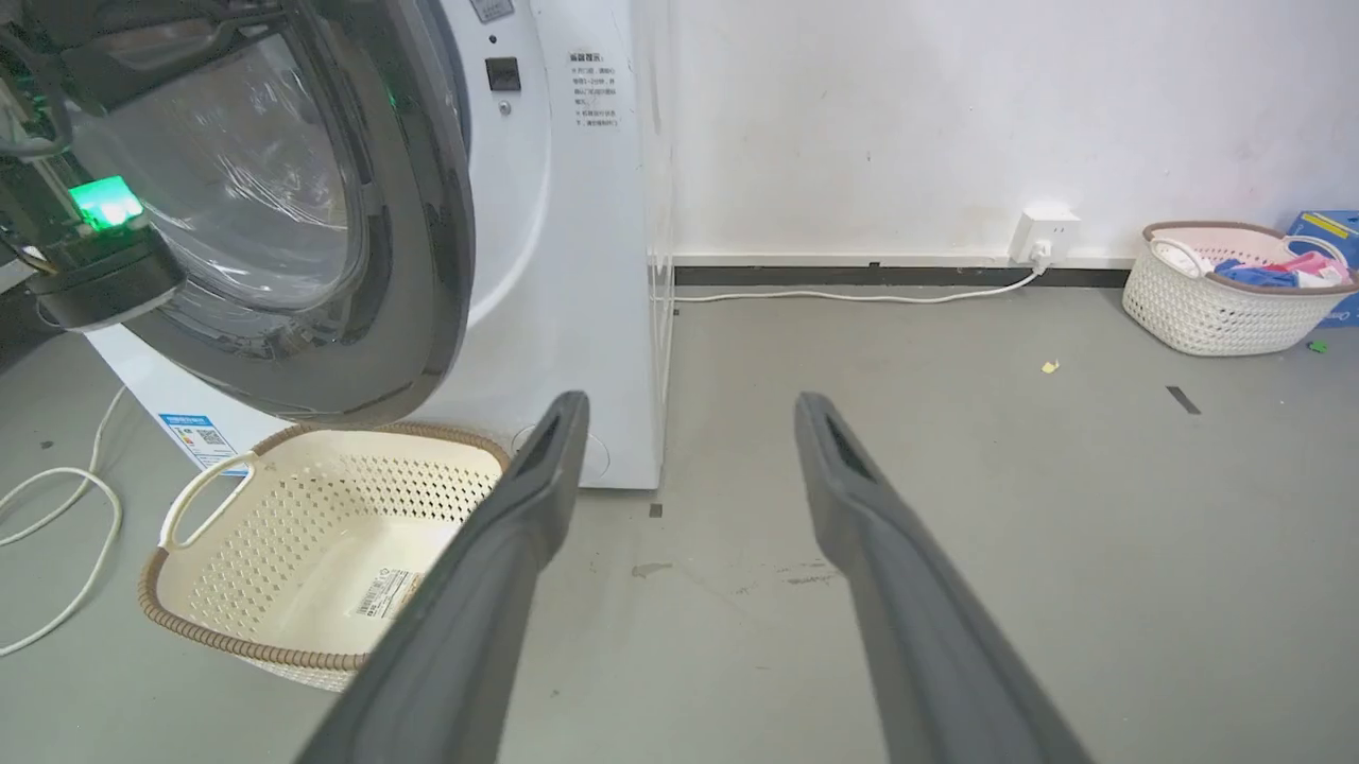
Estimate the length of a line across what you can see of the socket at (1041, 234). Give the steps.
True size ≈ 10.7 cm
Endpoints: (1017, 225), (1070, 246)
Apparent size = sqrt((1070 - 1017)^2 + (246 - 225)^2) = 57 px
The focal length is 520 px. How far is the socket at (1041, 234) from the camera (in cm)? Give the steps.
Depth = focal length * true size / apparent size = 520 * 10.7 / 57 = 97.6 cm
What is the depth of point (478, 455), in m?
0.554
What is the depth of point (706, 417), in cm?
78.5
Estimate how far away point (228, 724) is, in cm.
47.1
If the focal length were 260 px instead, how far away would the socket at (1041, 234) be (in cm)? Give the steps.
Depth = focal length * true size / apparent size = 260 * 10.7 / 57 = 48.8 cm
